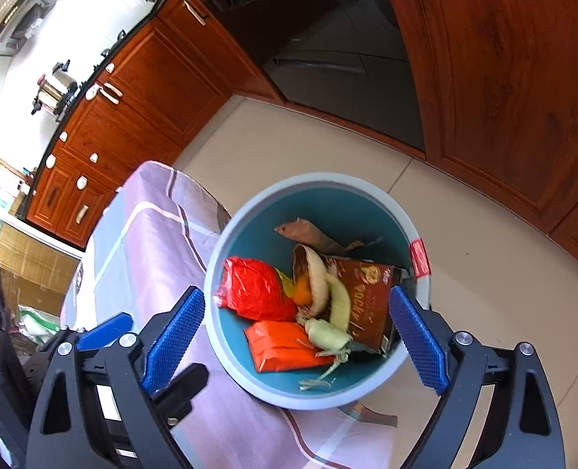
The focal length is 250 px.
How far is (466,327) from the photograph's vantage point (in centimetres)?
45.2

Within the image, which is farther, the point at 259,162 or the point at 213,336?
the point at 259,162

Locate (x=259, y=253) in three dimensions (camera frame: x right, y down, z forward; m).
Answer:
(-0.039, 0.025, 0.331)

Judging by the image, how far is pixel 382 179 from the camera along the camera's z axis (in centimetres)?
70.0

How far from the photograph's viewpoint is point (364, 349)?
0.273 meters

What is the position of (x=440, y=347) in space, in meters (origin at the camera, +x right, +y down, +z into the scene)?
(0.049, 0.038, 0.065)

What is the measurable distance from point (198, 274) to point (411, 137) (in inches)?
21.53

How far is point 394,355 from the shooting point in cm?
16.3

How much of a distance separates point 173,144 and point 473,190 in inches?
53.49

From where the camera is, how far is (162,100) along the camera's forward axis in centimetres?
101.7

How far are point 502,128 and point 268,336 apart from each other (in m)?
0.465

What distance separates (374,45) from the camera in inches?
13.02

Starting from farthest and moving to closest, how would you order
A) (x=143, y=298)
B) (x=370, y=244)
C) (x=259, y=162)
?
(x=259, y=162)
(x=370, y=244)
(x=143, y=298)

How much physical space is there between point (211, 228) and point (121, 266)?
8.11 inches

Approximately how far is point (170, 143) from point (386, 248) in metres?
1.284

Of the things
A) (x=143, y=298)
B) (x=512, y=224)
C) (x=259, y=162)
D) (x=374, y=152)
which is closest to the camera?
(x=143, y=298)

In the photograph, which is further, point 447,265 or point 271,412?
point 447,265

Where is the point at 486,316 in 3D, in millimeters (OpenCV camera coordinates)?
(459, 202, 431)

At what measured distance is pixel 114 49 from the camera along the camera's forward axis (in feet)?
2.278

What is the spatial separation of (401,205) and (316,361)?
523 millimetres

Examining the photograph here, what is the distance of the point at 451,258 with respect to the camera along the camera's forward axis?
20.71 inches

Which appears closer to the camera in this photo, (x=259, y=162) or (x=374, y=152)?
(x=374, y=152)

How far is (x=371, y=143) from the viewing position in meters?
0.763
